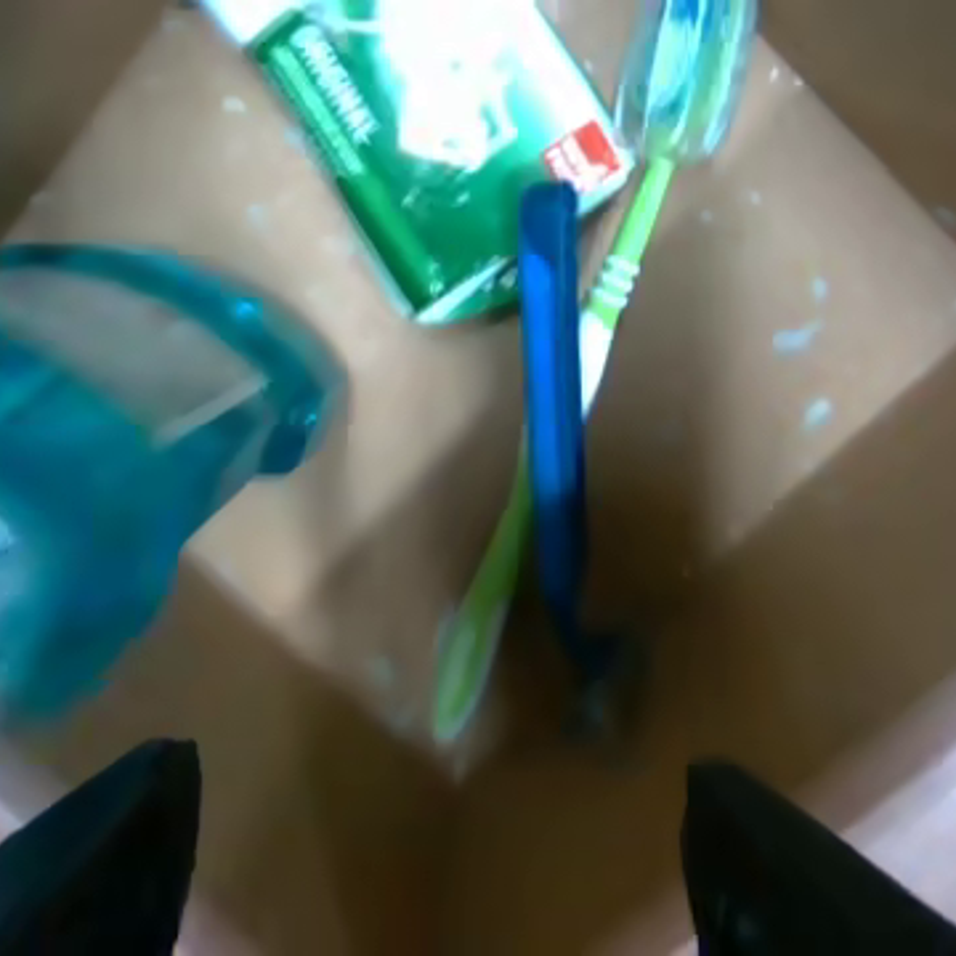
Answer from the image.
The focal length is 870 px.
Q1. distance left right from fingers to the green toothbrush at (689, 43), in centimetres? Format: JSON Use signs: + is right.
A1. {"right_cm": 5.4}

Q2. Check the distance from my fingertips to the green packet at (436, 91). Answer in centimetres. Format: JSON
A2. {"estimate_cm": 12.7}

Q3. How far in front of the tool tip does the green toothbrush at (689, 43) sit along the gripper's axis, ignoring sideways offset, in centimetres? Format: JSON
A3. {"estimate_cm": 13.2}

Q4. For alignment with the green toothbrush at (689, 43), how much vertical motion in the tool frame does the gripper need, in centimetres? Format: JSON Count down as positive.
A4. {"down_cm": -7.5}

